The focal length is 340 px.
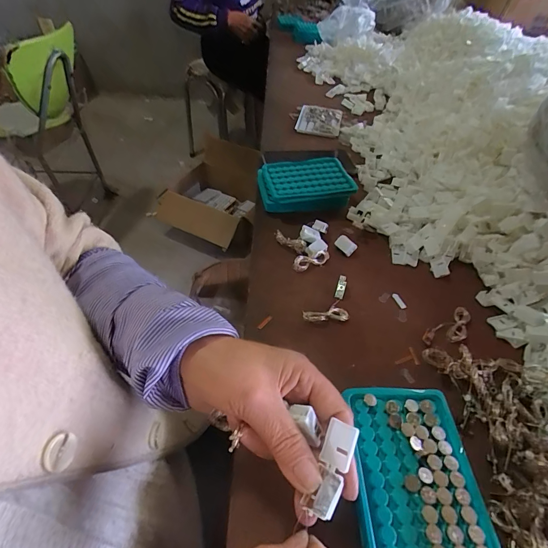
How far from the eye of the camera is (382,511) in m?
0.25

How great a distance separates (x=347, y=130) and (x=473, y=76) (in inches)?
13.58

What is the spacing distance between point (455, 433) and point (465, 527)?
6.9 centimetres

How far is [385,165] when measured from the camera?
2.055ft

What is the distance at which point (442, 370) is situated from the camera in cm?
34.9

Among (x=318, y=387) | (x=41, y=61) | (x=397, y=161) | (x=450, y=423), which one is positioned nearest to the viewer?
(x=318, y=387)

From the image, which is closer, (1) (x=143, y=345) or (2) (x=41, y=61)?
(1) (x=143, y=345)

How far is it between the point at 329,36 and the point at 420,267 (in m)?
1.15

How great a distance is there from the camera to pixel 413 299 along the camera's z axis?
17.20 inches

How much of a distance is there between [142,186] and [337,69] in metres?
1.28

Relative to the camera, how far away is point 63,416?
0.22 metres

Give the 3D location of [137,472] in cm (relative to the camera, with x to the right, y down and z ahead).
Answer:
(-11.8, 17.2, 29.4)

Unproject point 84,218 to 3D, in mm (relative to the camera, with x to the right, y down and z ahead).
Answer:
(-206, -60, 369)

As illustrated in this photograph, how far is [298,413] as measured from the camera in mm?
225

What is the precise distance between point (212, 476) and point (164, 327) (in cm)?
34.7

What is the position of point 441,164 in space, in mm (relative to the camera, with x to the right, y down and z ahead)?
(300, -196, 607)

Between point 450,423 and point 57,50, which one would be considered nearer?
point 450,423

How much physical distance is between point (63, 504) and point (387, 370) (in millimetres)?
303

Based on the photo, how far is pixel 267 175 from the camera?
0.55 m

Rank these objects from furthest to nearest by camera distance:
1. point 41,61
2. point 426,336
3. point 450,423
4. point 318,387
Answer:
point 41,61, point 426,336, point 450,423, point 318,387

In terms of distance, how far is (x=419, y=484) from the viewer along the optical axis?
0.26 meters

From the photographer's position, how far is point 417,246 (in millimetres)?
482

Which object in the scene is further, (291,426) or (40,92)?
(40,92)
